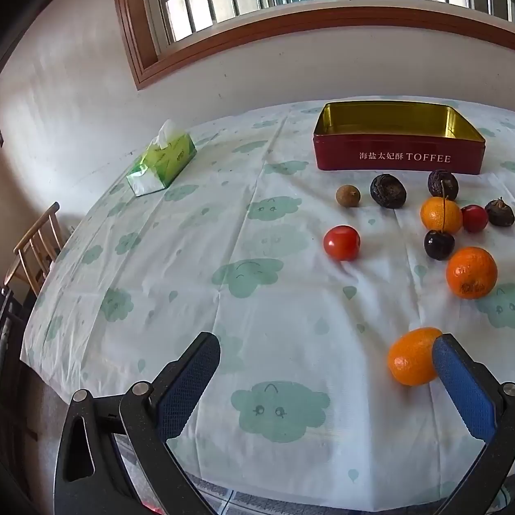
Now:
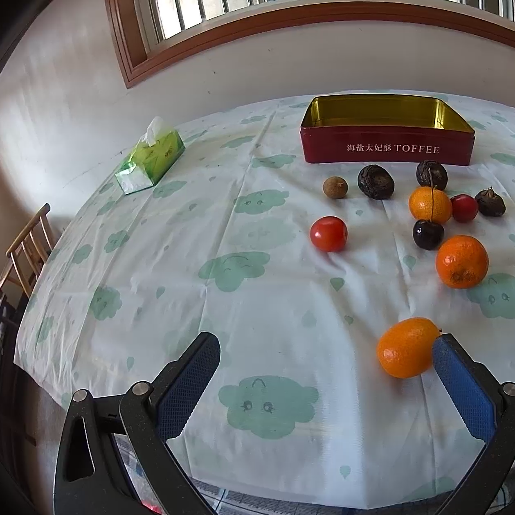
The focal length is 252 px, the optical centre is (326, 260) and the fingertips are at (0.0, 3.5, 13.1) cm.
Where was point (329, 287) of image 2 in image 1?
[341, 295]
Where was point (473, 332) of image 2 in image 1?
[480, 342]
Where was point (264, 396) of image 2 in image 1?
[276, 401]
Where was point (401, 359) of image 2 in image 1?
[411, 368]
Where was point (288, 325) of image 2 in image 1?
[301, 332]
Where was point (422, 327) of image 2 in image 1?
[432, 337]
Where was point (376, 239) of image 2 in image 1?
[387, 248]
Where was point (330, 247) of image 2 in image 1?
[343, 256]
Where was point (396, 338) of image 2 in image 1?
[407, 347]
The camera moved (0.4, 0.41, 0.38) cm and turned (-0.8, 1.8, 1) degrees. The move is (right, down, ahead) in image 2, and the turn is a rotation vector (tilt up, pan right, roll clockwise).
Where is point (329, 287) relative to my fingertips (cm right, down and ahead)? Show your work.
Match in image 1: (341, 295)
Lens distortion: small
With the camera's turn undone = (341, 295) rotated by (0.8, -1.8, -1) degrees = (334, 291)
Shift in x = 334 - 329 = 5 px, too small to triangulate
Estimated depth: about 19.5 cm
Right of the camera = (x - centre x) * depth / focal length = (329 - 326) * 19.5 / 252 = 0.2 cm
Down from the camera = (y - centre y) * depth / focal length = (287 - 260) * 19.5 / 252 = 2.1 cm
Offset = (right, down, depth) - fingertips = (0.2, 2.1, 19.5) - (0.0, 3.5, 13.1) = (0.2, -1.4, 6.4) cm
Between the fingers? no
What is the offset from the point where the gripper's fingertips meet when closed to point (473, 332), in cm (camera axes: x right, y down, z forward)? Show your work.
Match in image 1: (480, 342)
Lens distortion: too large to triangulate
Estimated depth: about 15.7 cm
Right of the camera: about 10.8 cm
Down from the camera: about 5.3 cm
Offset = (right, down, depth) - fingertips = (10.8, 5.3, 15.7) - (0.0, 3.5, 13.1) = (10.8, 1.8, 2.6) cm
Between the fingers? no
